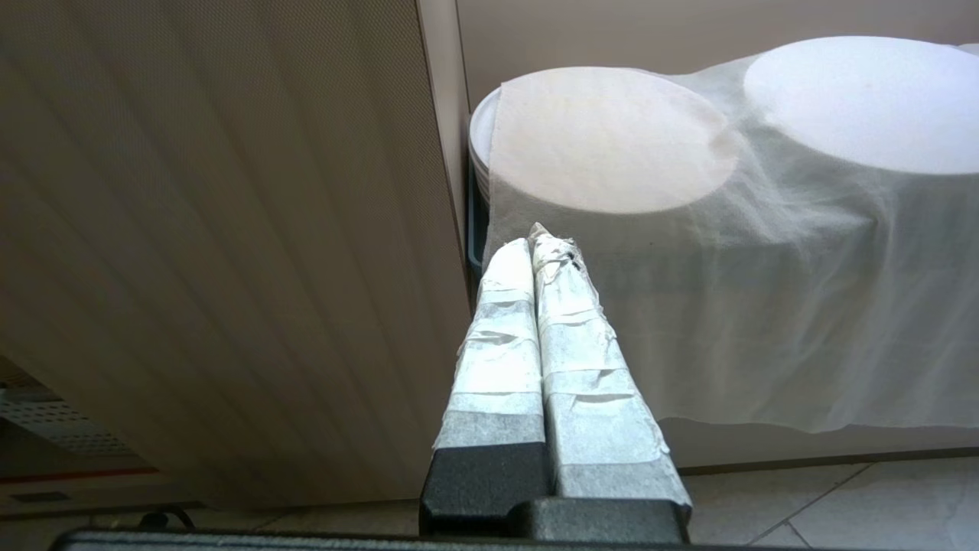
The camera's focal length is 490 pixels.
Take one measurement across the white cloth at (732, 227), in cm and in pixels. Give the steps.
Physical size ≈ 39.7 cm
Opposite edges: (732, 62), (732, 422)
Apparent size = 422 - 62 = 360 px
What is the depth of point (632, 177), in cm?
39.5
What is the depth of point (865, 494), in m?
0.664
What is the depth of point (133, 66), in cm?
25.1
